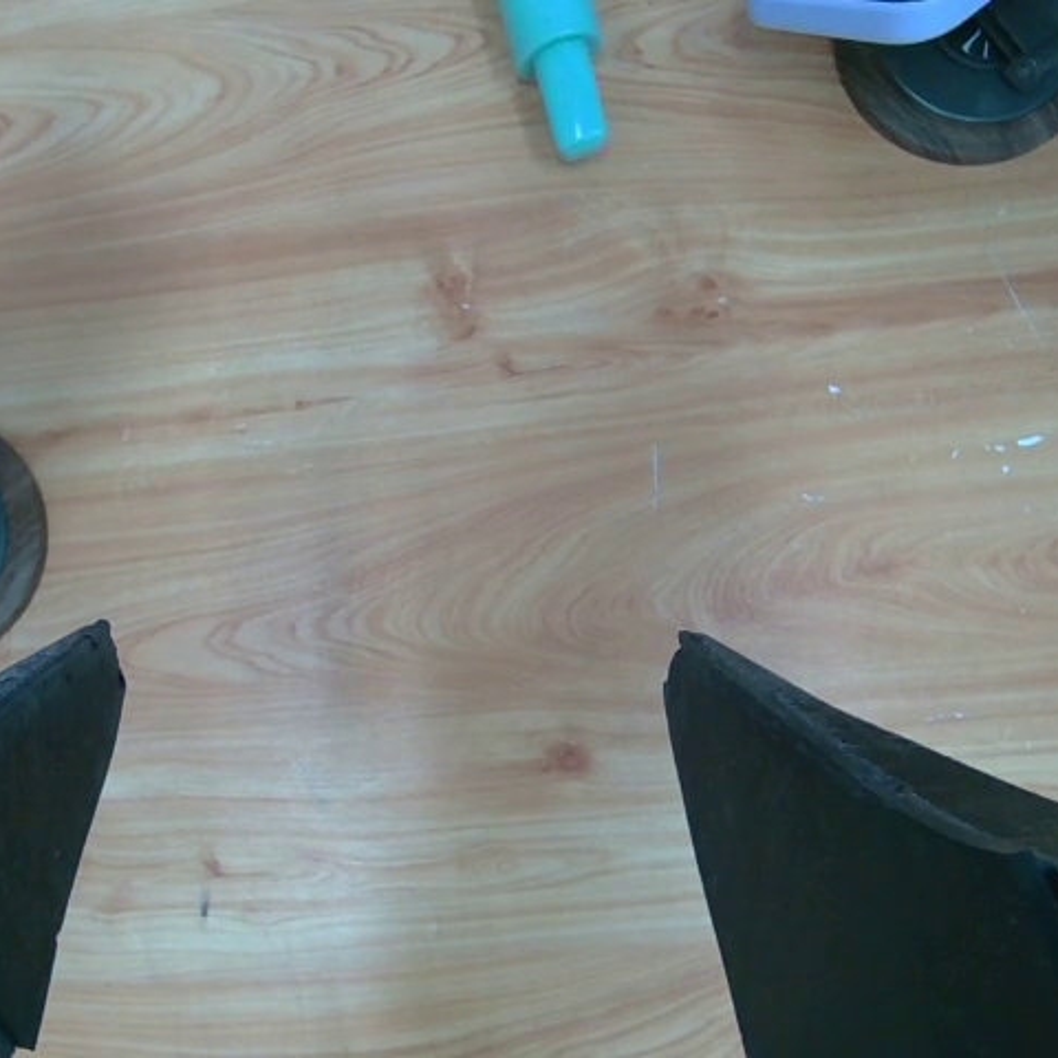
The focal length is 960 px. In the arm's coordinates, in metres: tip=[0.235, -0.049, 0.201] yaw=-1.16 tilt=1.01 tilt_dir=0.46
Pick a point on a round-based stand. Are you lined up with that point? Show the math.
Round-based stand: pixel (970, 93)
Going straight down, the gripper lands at: (431, 649)
Gap right in the image ~ 0.188 m
Gap up in the image ~ 0.197 m
Image right, in the arm's axes = (cos(yaw), sin(yaw)) = (cos(-1.16), sin(-1.16)) = (0.399, -0.917)
Image up, in the arm's axes = (-sin(yaw), cos(yaw)) = (0.917, 0.399)
Move = gap right * image right + gap up * image up = 0.188 * (0.399, -0.917) + 0.197 * (0.917, 0.399) = (0.256, -0.094) m
Goal = tip + move = (0.235, -0.049) + (0.256, -0.094) = (0.491, -0.143) m
Length of the move = sqrt(0.256**2 + (-0.094)**2) = 0.273 m
Lined up (within 0.02 m)? 0.273 >= 0.02, so no
